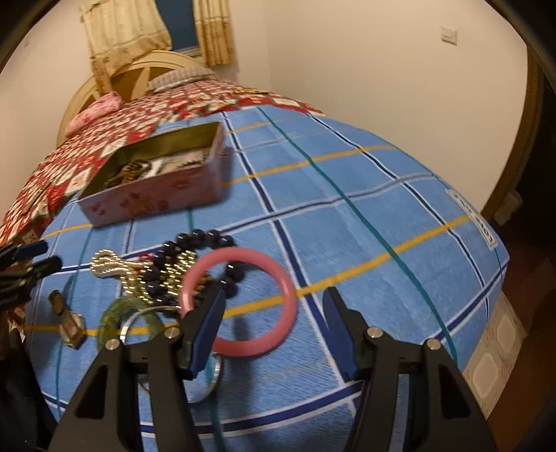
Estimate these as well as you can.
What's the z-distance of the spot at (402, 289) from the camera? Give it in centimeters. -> I'd estimate 12.8 centimeters.
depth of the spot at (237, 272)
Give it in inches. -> About 6.0 inches from the camera.
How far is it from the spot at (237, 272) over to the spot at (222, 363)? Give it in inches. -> Best guess: 2.6 inches.
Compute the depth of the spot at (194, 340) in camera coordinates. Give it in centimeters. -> Depth: 7.1 centimeters.
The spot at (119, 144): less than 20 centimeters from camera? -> no
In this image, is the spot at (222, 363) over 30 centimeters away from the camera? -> no
